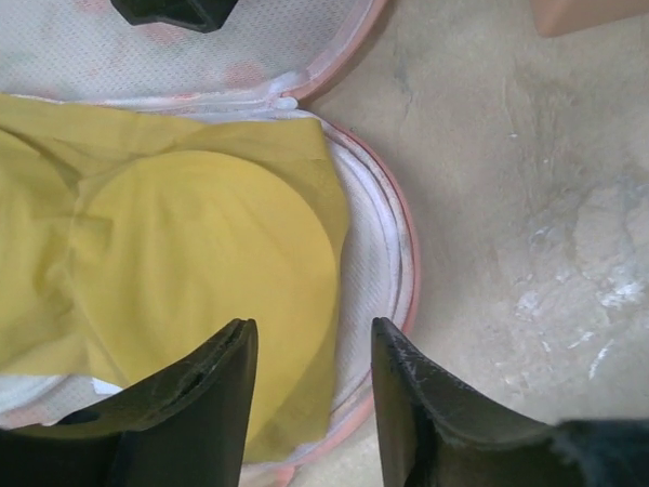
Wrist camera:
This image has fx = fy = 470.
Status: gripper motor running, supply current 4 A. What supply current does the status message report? The status message reports a supply current of 4 A.
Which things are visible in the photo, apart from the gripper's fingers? A yellow fabric item, a white mesh item with pink edging, part of a dark object at the top and part of a pinkish-brown object in the top right corner are visible.
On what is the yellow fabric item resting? The yellow fabric item is resting on a round, white mesh item with pink edging.
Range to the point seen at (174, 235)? 227 millimetres
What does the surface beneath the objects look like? It is a smooth, greyish-beige surface with some shiny, lighter patches.
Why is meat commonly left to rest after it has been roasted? Resting allows the juices to redistribute, so that less liquid is lost when the meat is carved.
